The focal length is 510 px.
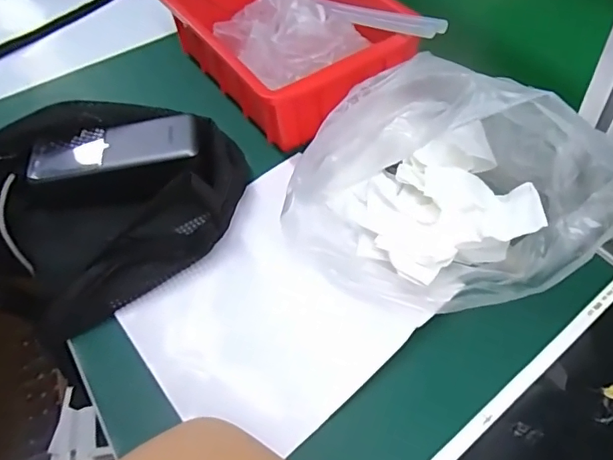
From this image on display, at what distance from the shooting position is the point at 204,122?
436mm

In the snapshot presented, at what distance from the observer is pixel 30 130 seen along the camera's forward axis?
1.407ft

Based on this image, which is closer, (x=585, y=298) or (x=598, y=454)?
(x=598, y=454)

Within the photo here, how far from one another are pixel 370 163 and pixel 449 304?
130 mm

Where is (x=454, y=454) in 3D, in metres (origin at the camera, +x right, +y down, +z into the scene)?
(0.089, 0.131, 0.304)

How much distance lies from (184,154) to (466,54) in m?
0.802

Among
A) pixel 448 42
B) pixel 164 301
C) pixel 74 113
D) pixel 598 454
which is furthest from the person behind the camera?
pixel 448 42

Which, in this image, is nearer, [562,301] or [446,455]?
[446,455]

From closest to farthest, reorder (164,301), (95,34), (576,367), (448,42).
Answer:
(576,367) → (164,301) → (95,34) → (448,42)

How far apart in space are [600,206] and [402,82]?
173mm

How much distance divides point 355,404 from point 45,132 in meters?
0.323

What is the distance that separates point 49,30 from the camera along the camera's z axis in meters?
0.631

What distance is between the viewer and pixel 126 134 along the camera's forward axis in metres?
0.427

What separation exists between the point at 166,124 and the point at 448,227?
243 mm

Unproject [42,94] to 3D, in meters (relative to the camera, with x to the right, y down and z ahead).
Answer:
(-0.275, -0.146, 0.567)

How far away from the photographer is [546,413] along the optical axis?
12.14 inches

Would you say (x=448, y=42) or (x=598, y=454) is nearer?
(x=598, y=454)

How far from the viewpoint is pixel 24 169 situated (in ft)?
1.330

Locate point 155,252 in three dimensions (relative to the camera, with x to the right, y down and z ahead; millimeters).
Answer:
(-115, 16, 416)

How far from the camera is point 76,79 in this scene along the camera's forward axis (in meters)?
0.579

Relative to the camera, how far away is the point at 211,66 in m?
0.524

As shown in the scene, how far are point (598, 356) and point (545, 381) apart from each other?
41 mm

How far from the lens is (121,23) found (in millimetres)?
676
